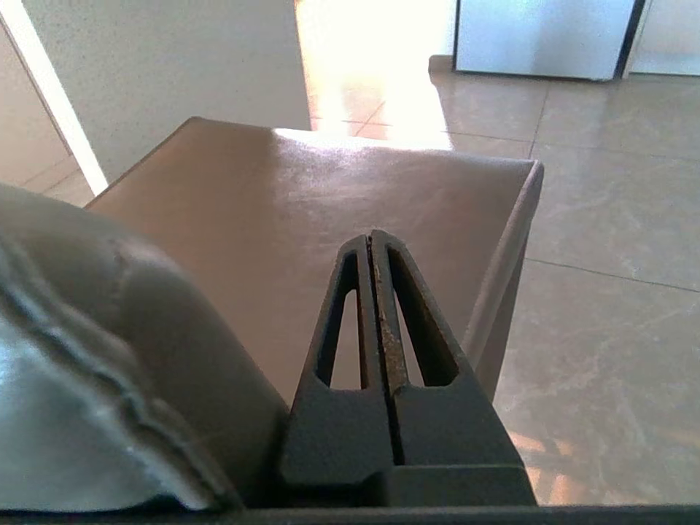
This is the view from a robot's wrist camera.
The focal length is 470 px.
I'd like to know the distance between point (81, 136) and point (168, 99). Use cm. Digits only.

16.1

Estimate how far point (690, 426) lies from point (585, 348) in the physical scene. Use cm. Digits only.

21.7

Please compare point (81, 136) and point (552, 40) and say which is nearer to the camera.

point (81, 136)

Point (630, 314) farther than point (168, 99) by in cm? Digits only.

32.4

Can you tell if point (86, 160) is closer to the camera than point (585, 348)? Write 1 for yes and 0 for no.

1

